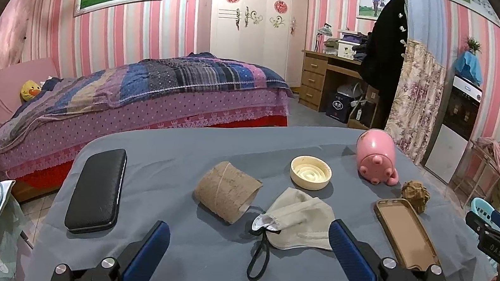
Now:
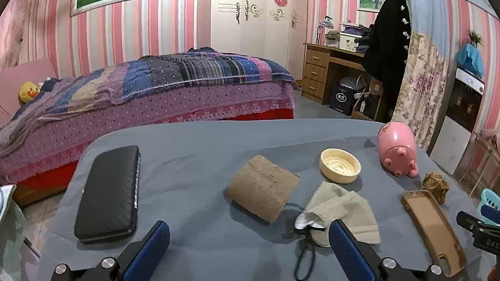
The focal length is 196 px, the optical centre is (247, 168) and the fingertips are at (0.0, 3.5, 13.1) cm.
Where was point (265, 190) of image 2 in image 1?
[225, 193]
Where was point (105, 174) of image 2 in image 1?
[96, 174]
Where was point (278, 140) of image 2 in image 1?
[253, 147]
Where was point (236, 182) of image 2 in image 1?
[201, 185]
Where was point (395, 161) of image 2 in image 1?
[371, 169]
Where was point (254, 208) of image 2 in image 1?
[216, 209]
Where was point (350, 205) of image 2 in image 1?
[310, 211]
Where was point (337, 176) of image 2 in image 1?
[305, 182]
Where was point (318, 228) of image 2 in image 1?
[272, 230]
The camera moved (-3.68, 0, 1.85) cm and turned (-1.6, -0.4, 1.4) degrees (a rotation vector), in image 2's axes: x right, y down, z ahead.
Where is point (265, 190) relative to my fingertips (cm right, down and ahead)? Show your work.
Same point in image 1: (225, 193)
Lens distortion: small
Corrected for the turn = (225, 193) rotated by (1.6, 0.4, -1.4) degrees = (227, 188)
Disparity in x = 227 - 265 = -38 px
Pixels from centre = 227 - 247 = -20 px
Depth = (focal length * move right - pixels from centre * move ahead) / disparity = (196 * (-3.68) - (-20) * 1.85) / (-38) = (-721.28 - (-37)) / (-38) = -684.28 / (-38) = 18.0 cm
Right of the camera = (x - centre x) * depth / focal length = (265 - 247) * 18.0 / 196 = 1.7 cm
Down from the camera = (y - centre y) * depth / focal length = (190 - 168) * 18.0 / 196 = 2.0 cm
From the fingertips = (right, down, depth) - fingertips = (1.7, 2.0, 18.0) - (0.0, 3.5, 13.1) = (1.7, -1.5, 4.9) cm
Between the fingers? no
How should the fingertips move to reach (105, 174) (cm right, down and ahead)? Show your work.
Same point in image 1: (96, 174)
Lens distortion: too large to triangulate
Depth by eye ≈ 20.6 cm
Right of the camera ≈ -18.6 cm
Down from the camera ≈ 0.8 cm
From the fingertips = (right, down, depth) - fingertips = (-18.6, 0.8, 20.6) - (0.0, 3.5, 13.1) = (-18.6, -2.7, 7.5) cm
Between the fingers? no
